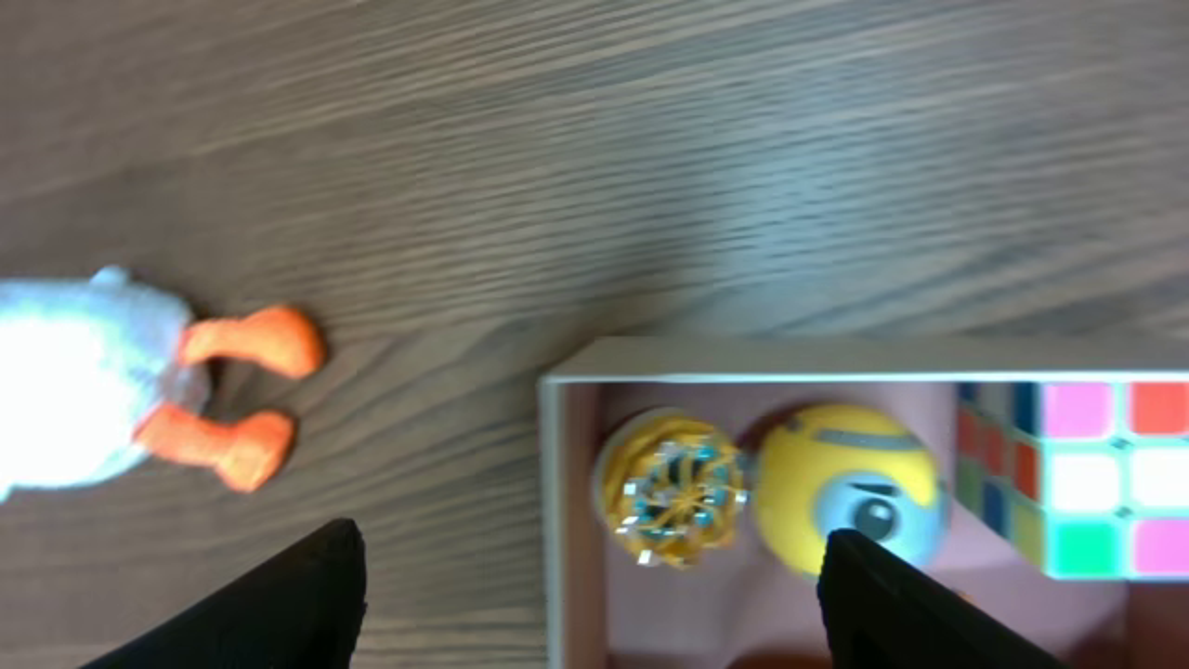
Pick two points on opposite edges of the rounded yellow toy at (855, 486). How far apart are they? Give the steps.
True span ~ 5.4 cm
Endpoints: (755, 496), (938, 479)
Apparent span = sqrt((938 - 755)**2 + (496 - 479)**2) = 184 px
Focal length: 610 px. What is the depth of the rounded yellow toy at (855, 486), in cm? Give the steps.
Distance from the camera = focal length * true span / apparent span = 610 * 5.4 / 184 = 17.9 cm
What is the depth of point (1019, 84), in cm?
20.5
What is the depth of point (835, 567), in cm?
9.0
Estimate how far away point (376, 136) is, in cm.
24.1
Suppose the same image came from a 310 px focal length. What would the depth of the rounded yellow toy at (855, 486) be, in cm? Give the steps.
Distance from the camera = focal length * true span / apparent span = 310 * 5.4 / 184 = 9.1 cm
